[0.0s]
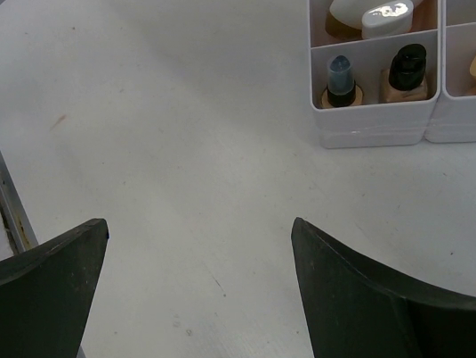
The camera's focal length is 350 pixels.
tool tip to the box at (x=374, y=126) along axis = 14.8 cm
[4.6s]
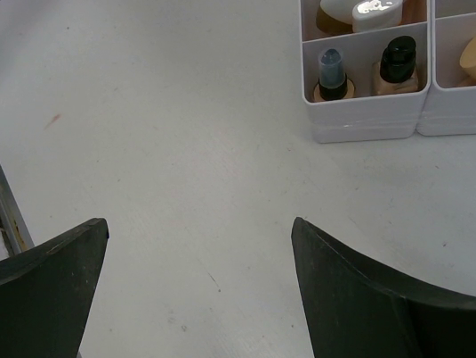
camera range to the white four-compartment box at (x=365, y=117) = 29.6 cm
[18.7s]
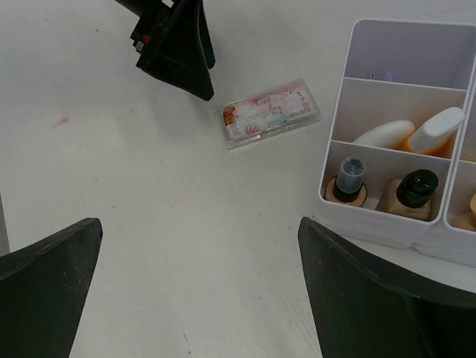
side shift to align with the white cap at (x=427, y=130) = right 16.3 cm
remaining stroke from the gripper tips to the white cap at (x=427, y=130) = 11.3 cm
